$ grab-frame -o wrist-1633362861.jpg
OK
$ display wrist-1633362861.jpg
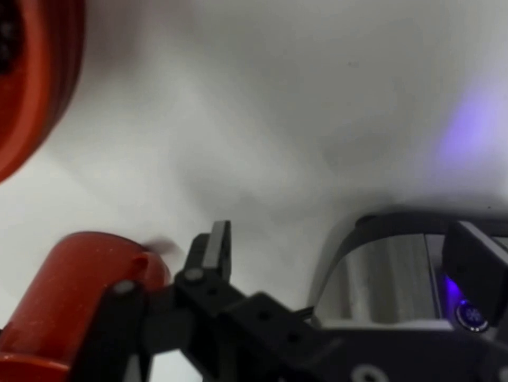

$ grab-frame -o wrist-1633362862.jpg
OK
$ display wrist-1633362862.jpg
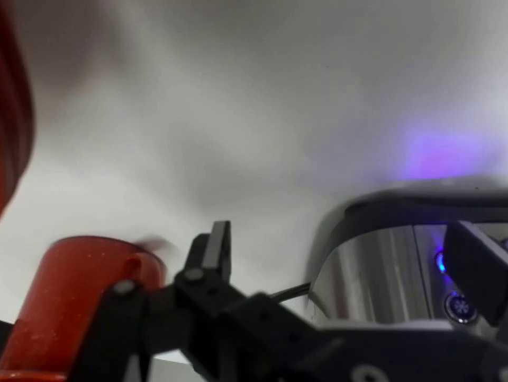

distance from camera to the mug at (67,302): 20.7cm.
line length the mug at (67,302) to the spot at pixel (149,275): 4.3cm.
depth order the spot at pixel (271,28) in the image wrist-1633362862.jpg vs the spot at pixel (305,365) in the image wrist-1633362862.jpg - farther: The spot at pixel (271,28) in the image wrist-1633362862.jpg.
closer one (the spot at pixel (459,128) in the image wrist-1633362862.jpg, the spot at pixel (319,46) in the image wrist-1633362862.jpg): The spot at pixel (319,46) in the image wrist-1633362862.jpg.
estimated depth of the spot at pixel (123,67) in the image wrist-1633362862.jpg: 13.4cm.
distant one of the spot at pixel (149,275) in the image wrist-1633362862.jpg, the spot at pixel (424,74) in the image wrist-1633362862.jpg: The spot at pixel (149,275) in the image wrist-1633362862.jpg.
